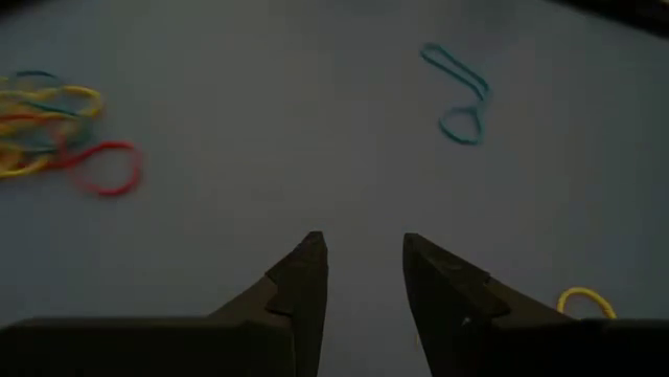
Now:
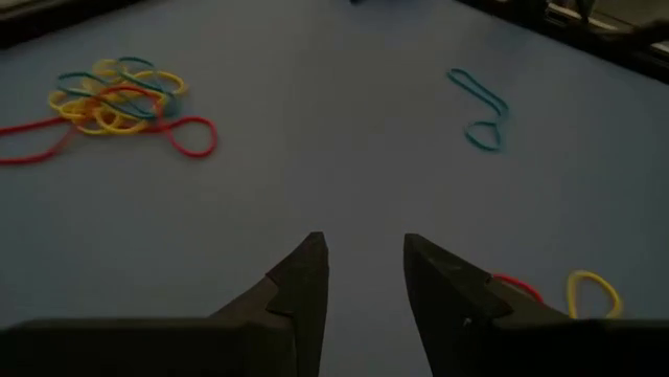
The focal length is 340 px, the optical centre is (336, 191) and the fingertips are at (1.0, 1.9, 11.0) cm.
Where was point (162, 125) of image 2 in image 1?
[67, 158]
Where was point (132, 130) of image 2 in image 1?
[28, 170]
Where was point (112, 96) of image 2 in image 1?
[3, 128]
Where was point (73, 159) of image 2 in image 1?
out of view
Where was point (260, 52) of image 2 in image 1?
[194, 50]
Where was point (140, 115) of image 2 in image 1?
[39, 149]
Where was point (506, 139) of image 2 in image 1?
[487, 129]
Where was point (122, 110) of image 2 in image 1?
[15, 145]
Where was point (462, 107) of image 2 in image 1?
[438, 91]
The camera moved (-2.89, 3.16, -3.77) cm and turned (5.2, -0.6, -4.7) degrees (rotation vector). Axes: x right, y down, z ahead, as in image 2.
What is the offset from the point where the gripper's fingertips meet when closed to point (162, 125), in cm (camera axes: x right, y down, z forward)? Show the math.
In image 1: (67, 158)
Lens distortion: small
Corrected for the turn = (67, 158) rotated by (-5.2, 0.6, 4.7) degrees = (77, 168)
Disparity in x = 77 - 162 = -85 px
Pixels from centre = 77 - 336 = -259 px
Depth = (focal length * move right - pixels from centre * move ahead) / disparity = (340 * (-2.89) - (-259) * (-3.77)) / (-85) = (-982.6 - 976.43) / (-85) = -1959.03 / (-85) = 23.0 cm
Right of the camera ≈ -11.9 cm
Down from the camera ≈ -4.6 cm
Offset = (right, down, depth) - fingertips = (-11.9, -4.6, 23.0) - (1.0, 1.9, 11.0) = (-12.9, -6.5, 12.0) cm
Between the fingers? no
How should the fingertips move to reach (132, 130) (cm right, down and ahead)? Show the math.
In image 1: (28, 170)
Lens distortion: small
Corrected for the turn = (28, 170) rotated by (-5.2, 0.6, 4.7) degrees = (37, 176)
Disparity in x = 37 - 132 = -95 px
Pixels from centre = 37 - 336 = -299 px
Depth = (focal length * move right - pixels from centre * move ahead) / disparity = (340 * (-2.89) - (-299) * (-3.77)) / (-95) = (-982.6 - 1127.23) / (-95) = -2109.83 / (-95) = 22.2 cm
Right of the camera ≈ -13.5 cm
Down from the camera ≈ -4.0 cm
Offset = (right, down, depth) - fingertips = (-13.5, -4.0, 22.2) - (1.0, 1.9, 11.0) = (-14.5, -5.9, 11.2) cm
Between the fingers? no
